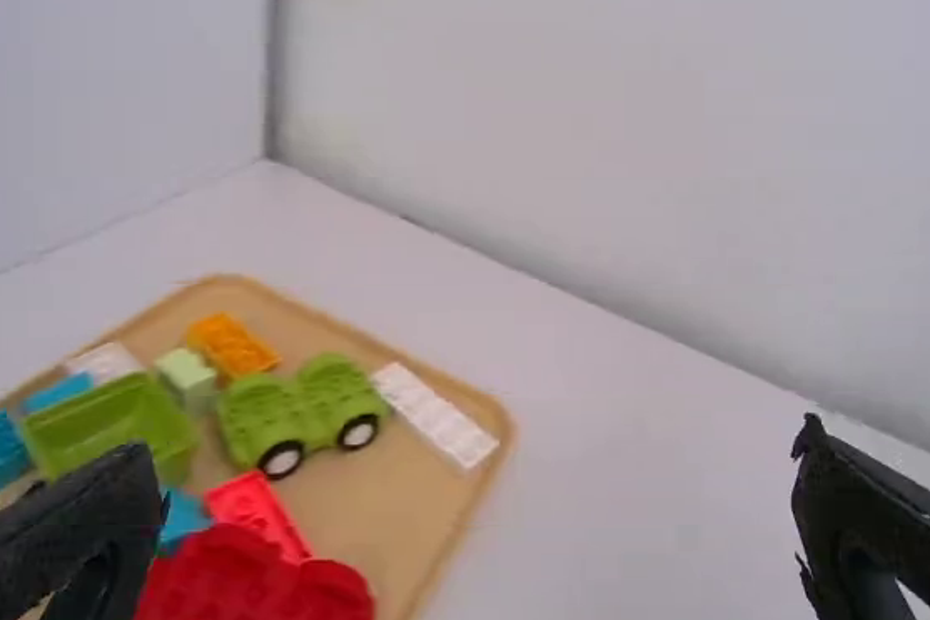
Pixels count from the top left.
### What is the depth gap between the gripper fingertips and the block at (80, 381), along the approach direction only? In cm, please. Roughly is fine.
roughly 23 centimetres

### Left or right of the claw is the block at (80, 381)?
left

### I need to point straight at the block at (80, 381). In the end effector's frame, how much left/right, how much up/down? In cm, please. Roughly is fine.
23 centimetres to the left; 17 centimetres down

